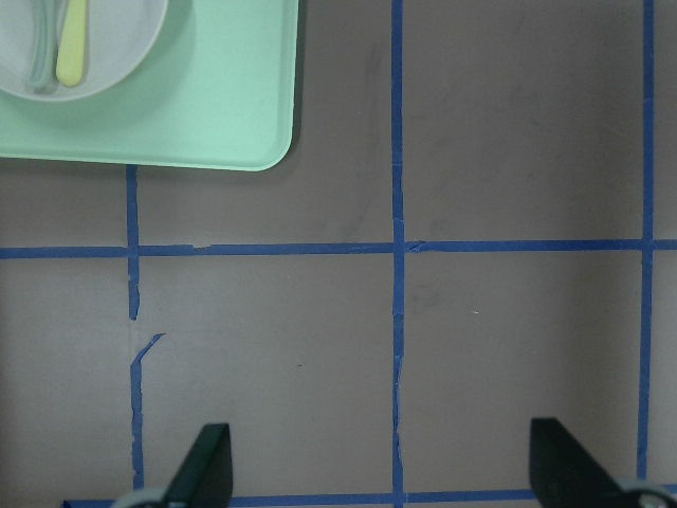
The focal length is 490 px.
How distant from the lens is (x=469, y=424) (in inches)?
18.29

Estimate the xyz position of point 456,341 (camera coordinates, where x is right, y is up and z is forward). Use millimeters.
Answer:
(110, -80, 462)

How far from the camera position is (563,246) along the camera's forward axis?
46.3cm

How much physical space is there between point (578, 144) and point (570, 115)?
2.8 cm

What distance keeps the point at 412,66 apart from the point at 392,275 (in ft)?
0.639

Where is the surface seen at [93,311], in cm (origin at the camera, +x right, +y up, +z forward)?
(-22.7, -5.1, 45.3)

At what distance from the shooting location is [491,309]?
1.517ft

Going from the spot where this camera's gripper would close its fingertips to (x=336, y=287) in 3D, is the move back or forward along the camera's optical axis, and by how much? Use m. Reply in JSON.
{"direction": "forward", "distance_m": 0.298}

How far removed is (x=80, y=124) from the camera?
44.6 centimetres

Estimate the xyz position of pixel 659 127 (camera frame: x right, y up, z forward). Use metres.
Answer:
(0.302, 0.121, 0.461)

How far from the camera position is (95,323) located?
45.3cm

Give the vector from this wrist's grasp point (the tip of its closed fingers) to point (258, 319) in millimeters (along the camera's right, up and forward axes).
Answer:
(-88, -1, 296)

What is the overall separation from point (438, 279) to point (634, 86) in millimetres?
259

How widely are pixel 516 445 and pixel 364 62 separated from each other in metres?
0.387

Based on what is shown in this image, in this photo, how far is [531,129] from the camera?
45.9 centimetres

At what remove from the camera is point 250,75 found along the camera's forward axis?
448 millimetres

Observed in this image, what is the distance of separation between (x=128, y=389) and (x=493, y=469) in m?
0.351

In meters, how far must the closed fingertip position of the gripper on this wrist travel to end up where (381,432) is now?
0.322

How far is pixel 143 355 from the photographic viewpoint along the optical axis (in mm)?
454

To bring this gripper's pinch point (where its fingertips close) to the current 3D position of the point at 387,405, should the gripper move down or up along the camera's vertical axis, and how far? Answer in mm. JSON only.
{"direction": "down", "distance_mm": 83}

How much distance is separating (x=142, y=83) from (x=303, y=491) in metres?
0.406

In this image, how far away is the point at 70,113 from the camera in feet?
1.461
